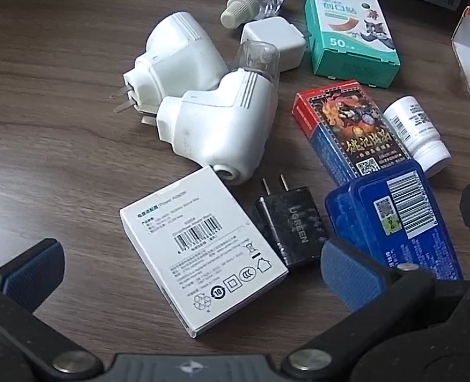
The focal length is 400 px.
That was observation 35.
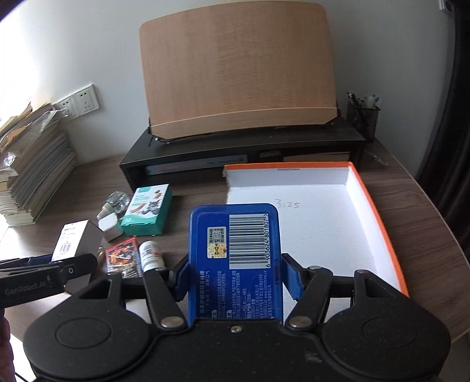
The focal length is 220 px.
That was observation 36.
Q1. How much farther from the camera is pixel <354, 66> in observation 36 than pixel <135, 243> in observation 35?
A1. 8.9 in

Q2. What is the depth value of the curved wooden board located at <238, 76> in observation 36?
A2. 14.7 in

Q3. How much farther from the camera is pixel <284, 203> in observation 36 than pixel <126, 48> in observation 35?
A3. 2.3 in

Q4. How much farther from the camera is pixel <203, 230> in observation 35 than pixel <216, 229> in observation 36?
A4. 3.4 in

